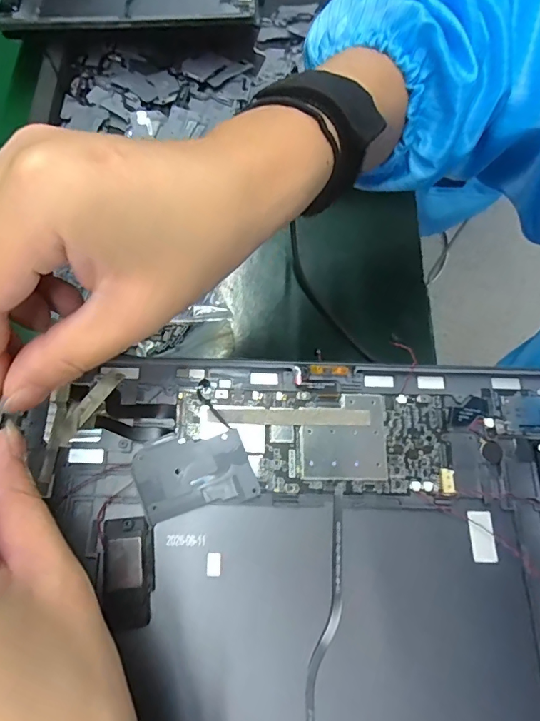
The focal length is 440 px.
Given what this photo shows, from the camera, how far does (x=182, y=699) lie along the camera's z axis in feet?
0.574

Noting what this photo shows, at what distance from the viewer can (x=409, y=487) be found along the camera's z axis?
202mm

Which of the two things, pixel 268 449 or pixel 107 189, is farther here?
pixel 268 449

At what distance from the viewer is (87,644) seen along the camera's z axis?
11.9cm

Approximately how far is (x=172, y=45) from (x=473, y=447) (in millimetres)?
503

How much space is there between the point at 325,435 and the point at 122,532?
9.6 cm

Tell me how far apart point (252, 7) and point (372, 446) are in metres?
0.440

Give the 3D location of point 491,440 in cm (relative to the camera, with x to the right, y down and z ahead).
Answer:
(10.1, 3.6, 21.2)

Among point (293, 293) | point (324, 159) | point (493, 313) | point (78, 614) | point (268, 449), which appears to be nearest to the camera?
point (78, 614)

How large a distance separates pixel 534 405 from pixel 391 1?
0.204 meters

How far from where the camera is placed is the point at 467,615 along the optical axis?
0.196m

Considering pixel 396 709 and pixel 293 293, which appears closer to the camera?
pixel 396 709

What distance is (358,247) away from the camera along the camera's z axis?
432mm

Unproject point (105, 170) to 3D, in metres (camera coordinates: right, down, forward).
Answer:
(-0.047, -0.054, 0.122)

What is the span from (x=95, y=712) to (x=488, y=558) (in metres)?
0.160

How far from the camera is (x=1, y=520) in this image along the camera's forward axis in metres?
0.128

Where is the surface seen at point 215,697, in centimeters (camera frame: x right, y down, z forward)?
(-2.2, 12.9, 17.7)

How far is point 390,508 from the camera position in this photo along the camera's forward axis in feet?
0.665

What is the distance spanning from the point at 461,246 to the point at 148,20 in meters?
0.998

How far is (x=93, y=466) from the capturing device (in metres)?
0.193

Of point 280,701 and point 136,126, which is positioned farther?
point 136,126

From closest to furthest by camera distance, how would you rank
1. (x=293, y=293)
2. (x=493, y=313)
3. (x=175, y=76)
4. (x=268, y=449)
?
(x=268, y=449)
(x=293, y=293)
(x=175, y=76)
(x=493, y=313)

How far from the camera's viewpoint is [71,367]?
146mm
